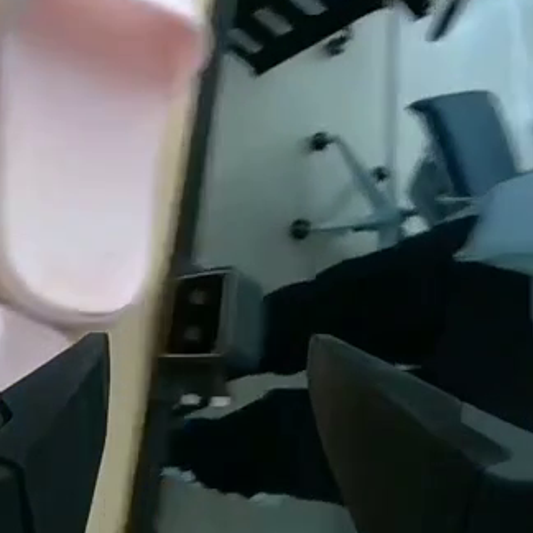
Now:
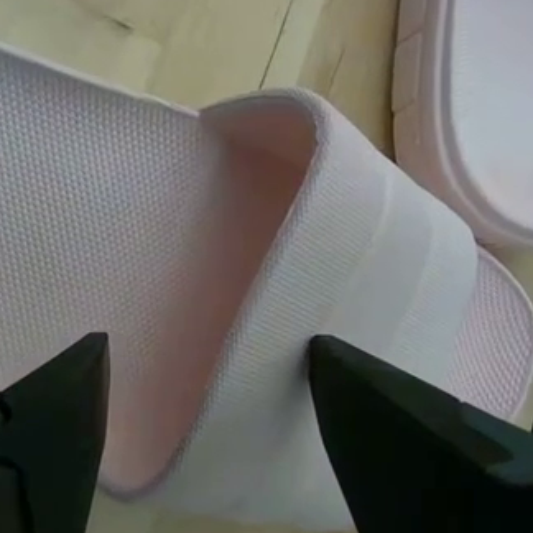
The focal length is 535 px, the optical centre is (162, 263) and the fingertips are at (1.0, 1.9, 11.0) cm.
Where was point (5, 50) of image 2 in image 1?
out of view
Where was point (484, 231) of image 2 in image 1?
[40, 314]
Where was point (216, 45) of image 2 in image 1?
out of view
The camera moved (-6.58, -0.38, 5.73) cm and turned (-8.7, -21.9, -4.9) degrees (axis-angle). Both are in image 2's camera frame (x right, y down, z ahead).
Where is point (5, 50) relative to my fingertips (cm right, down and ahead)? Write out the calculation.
Same point in image 1: out of view, so can't triangulate
Depth ≈ 12.1 cm
Right of the camera = (x − centre x) × depth / focal length = (5 − 162) × 12.1 / 535 = -3.6 cm
Down from the camera = (y − centre y) × depth / focal length = (50 − 263) × 12.1 / 535 = -4.8 cm
Offset = (right, down, depth) − fingertips = (-3.6, -4.8, 12.1) − (1.0, 1.9, 11.0) = (-4.6, -6.7, 1.1) cm
Between the fingers? no
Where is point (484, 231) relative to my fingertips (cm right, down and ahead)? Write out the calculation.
Same point in image 1: (40, 314)
Lens distortion: small
Without the rotation = (40, 314) rotated by (8.7, 21.9, 4.9) degrees = (247, 230)
Parallax in x = 247 − 484 = -237 px
Pixels from centre = 247 − 162 = 85 px
Depth = (focal length × move right − pixels from centre × move ahead) / parallax = (535 × (-6.58) − 85 × 5.73) / (-237) = (-3520.3 − 487.05) / (-237) = -4007.35 / (-237) = 16.9 cm
Right of the camera = (x − centre x) × depth / focal length = (484 − 162) × 16.9 / 535 = 10.2 cm
Down from the camera = (y − centre y) × depth / focal length = (231 − 263) × 16.9 / 535 = -1.0 cm
Offset = (right, down, depth) − fingertips = (10.2, -1.0, 16.9) − (1.0, 1.9, 11.0) = (9.2, -2.9, 5.9) cm
Between the fingers? no
